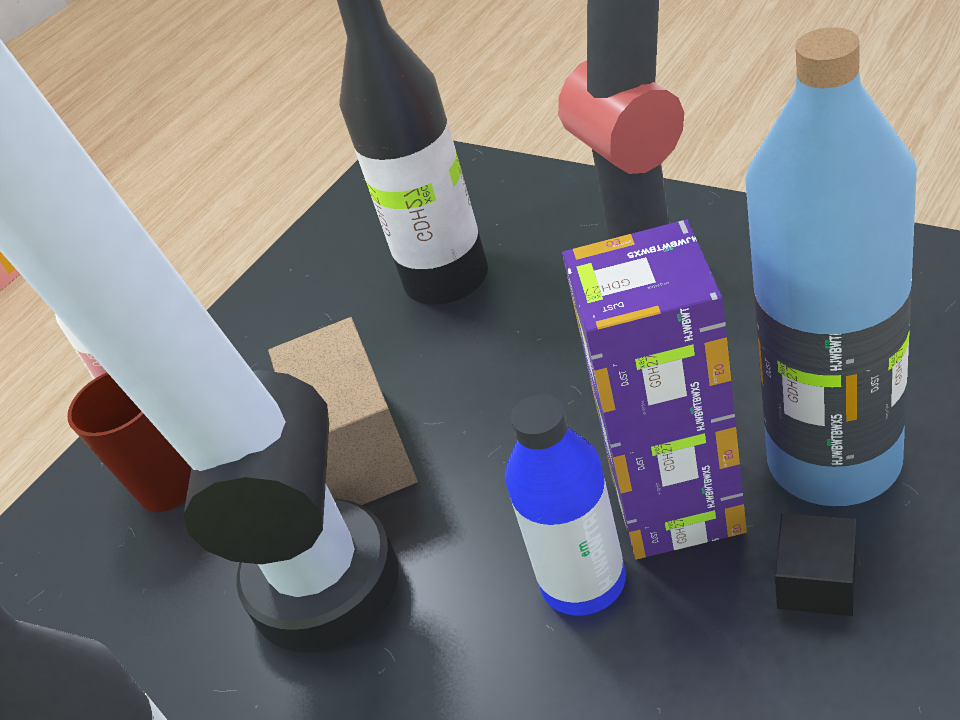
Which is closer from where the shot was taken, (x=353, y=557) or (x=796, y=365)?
(x=796, y=365)

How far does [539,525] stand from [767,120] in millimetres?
1652

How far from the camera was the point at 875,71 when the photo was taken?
2185mm

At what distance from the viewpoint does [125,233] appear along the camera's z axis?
1.872ft

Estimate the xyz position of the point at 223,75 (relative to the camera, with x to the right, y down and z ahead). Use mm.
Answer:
(-613, -680, 2763)

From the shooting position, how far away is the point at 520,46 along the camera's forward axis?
2548mm

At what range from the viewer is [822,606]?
2.260 ft

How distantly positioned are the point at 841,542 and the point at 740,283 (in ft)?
0.939

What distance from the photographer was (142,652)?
0.787 meters

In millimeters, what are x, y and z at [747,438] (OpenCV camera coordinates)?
(186, 55, 803)

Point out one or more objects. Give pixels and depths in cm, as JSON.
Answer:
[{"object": "box", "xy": [661, 385], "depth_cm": 64.6}]

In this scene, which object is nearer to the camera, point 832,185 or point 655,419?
point 832,185

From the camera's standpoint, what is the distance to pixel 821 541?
68.8 centimetres

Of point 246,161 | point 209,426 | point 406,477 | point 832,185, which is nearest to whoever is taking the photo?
point 832,185

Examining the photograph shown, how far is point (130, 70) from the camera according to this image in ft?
9.493

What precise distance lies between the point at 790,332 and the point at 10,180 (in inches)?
16.37

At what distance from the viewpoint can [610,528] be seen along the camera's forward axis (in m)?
0.698

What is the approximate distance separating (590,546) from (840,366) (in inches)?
7.02
